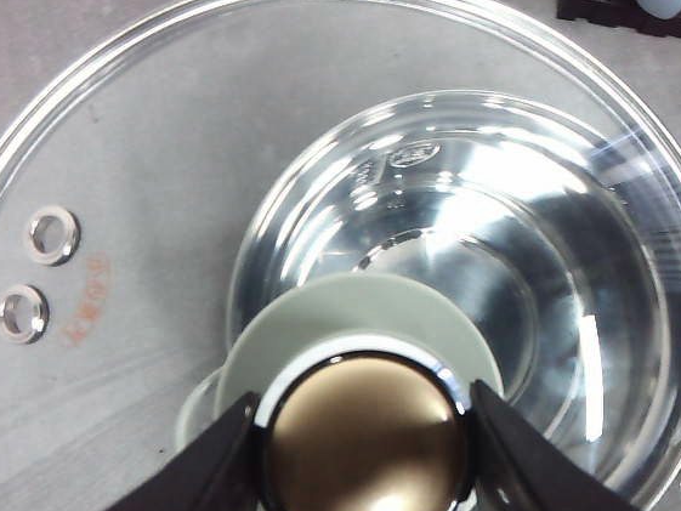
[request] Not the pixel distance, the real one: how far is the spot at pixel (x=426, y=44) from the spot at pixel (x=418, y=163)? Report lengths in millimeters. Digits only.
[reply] 208
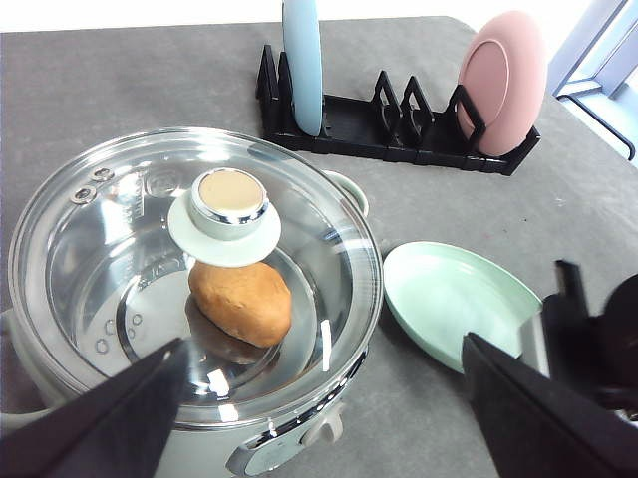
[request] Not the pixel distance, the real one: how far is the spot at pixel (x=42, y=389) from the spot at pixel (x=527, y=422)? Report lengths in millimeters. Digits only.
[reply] 261
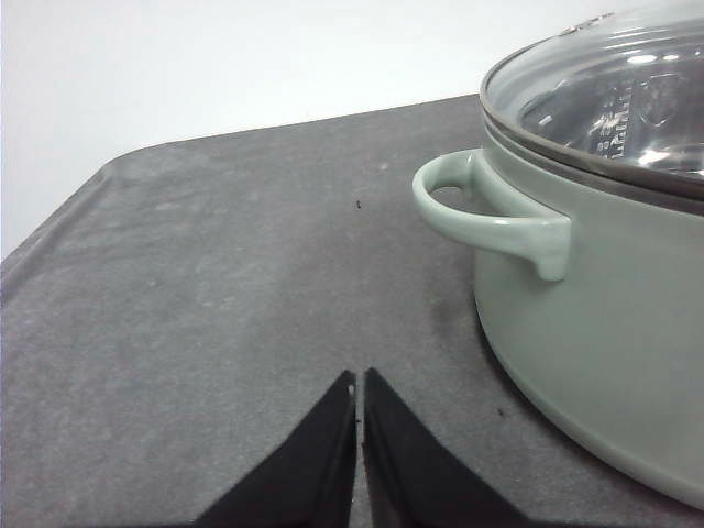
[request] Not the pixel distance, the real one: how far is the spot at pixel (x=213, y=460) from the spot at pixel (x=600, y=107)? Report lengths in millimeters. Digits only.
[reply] 288
